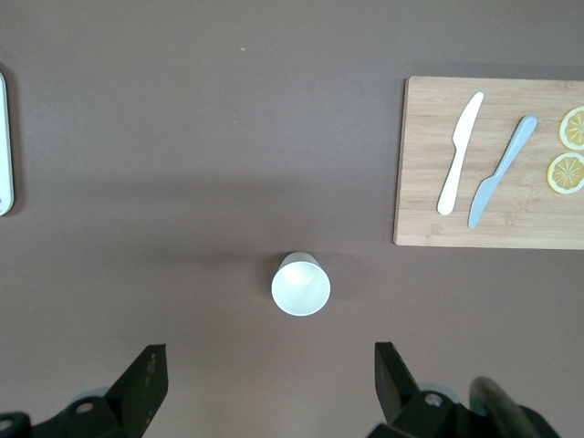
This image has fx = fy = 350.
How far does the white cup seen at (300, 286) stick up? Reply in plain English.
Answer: The white cup seen at (300, 286) rises 0.069 m from the table.
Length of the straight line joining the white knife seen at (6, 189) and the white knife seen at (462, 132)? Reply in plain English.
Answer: Taking depth into account, the white knife seen at (6, 189) and the white knife seen at (462, 132) are 0.663 m apart.
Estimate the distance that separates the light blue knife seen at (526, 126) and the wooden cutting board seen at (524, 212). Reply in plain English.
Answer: Going straight from the light blue knife seen at (526, 126) to the wooden cutting board seen at (524, 212) covers 0.125 m.
